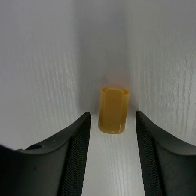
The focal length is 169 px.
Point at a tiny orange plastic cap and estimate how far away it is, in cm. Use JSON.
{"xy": [113, 110], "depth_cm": 13.9}
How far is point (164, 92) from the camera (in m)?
0.143
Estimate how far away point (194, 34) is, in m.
0.124
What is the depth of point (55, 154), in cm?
6.1
